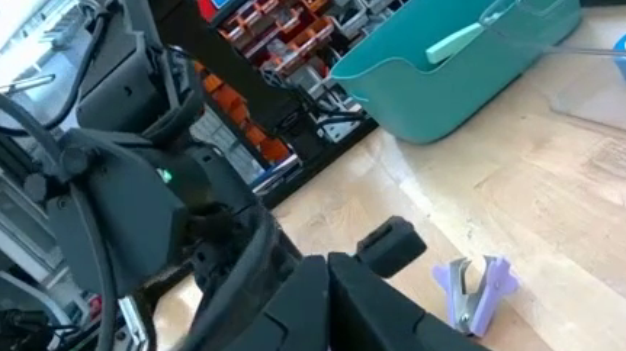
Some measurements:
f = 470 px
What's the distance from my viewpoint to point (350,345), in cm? 8.2
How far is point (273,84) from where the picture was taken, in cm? 67.0
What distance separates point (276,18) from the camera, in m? 2.353
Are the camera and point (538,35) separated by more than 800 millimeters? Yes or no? No.
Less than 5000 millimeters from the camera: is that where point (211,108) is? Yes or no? Yes.
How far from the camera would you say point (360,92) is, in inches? 21.6
